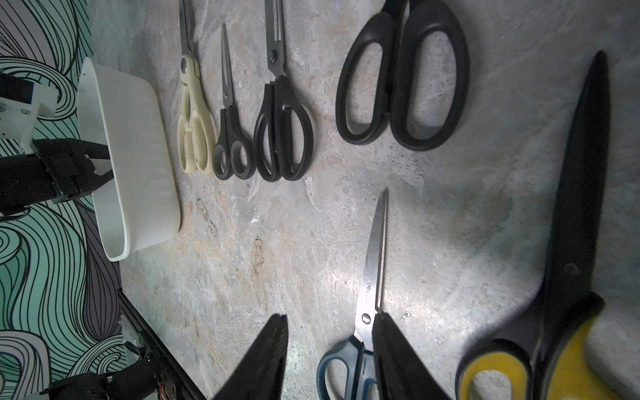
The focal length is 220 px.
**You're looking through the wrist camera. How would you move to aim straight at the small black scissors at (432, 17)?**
right: 4.8cm, then up: 11.1cm

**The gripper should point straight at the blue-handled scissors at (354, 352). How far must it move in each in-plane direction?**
right: 1.9cm, then down: 7.2cm

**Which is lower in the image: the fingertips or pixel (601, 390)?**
pixel (601, 390)

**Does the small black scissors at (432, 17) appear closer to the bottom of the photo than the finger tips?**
no

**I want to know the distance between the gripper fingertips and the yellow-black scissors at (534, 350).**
~9.4cm

